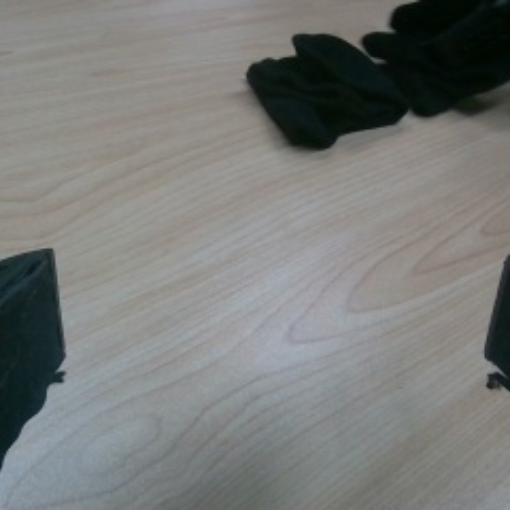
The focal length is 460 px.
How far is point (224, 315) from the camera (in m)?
0.17
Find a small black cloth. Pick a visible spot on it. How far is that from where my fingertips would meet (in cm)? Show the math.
Where the fingertips would meet: at (271, 286), depth ≈ 11.4 cm
Small black cloth: at (326, 94), depth ≈ 25.2 cm
Ahead = object depth − fingertip depth = 25.2 − 11.4 = 13.8 cm
Right of the fingertips ≈ 4.2 cm
Down from the fingertips ≈ -9.5 cm
Total distance = √(ahead² + right² + down²) = √(13.8² + 4.2² + (-9.5)²) = 17.3 cm
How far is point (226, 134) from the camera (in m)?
0.26
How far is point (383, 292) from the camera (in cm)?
18.5
